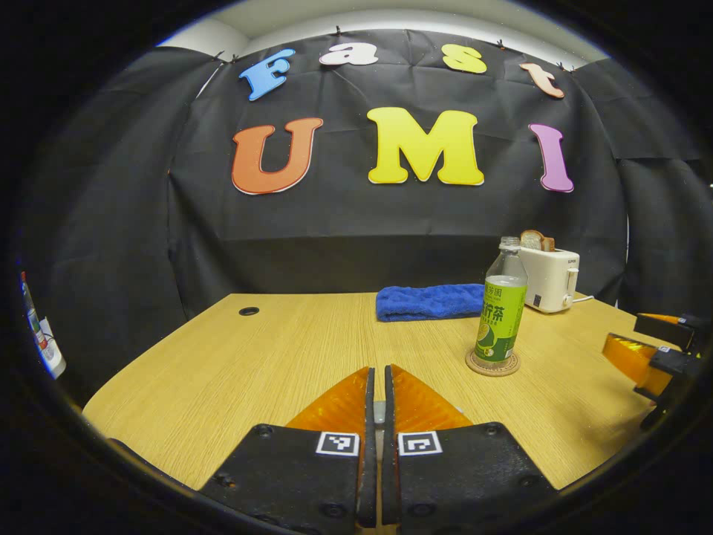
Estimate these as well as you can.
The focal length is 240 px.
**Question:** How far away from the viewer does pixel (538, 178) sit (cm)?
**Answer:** 53.9 centimeters

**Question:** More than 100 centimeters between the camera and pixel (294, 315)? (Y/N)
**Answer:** N

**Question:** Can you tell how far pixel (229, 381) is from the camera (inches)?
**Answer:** 10.5 inches

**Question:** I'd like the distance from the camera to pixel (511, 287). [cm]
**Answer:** 24.6 centimeters

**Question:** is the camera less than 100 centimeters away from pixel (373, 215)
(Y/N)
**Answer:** Y

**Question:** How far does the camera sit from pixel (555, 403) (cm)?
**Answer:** 16.4 centimeters

